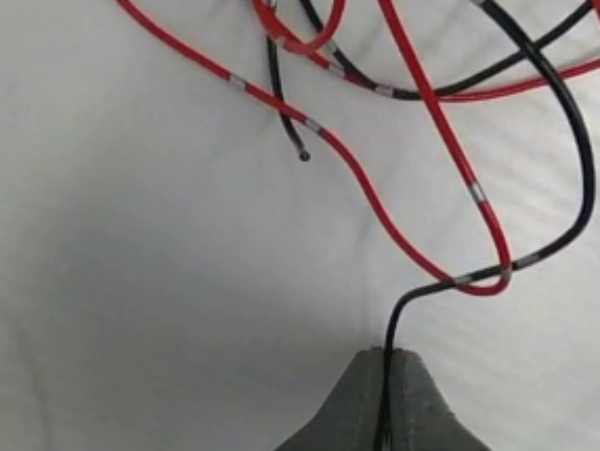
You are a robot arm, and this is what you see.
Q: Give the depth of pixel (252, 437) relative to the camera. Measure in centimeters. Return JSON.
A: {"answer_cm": 15.3}
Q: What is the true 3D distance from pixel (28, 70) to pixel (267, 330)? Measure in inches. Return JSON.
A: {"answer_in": 2.3}
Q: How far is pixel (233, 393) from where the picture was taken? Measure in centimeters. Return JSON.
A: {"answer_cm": 15.1}
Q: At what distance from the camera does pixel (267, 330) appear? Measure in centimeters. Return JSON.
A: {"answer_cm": 14.8}
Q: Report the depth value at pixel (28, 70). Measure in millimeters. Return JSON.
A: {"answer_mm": 137}
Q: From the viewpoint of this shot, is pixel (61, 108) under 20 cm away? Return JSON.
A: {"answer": true}
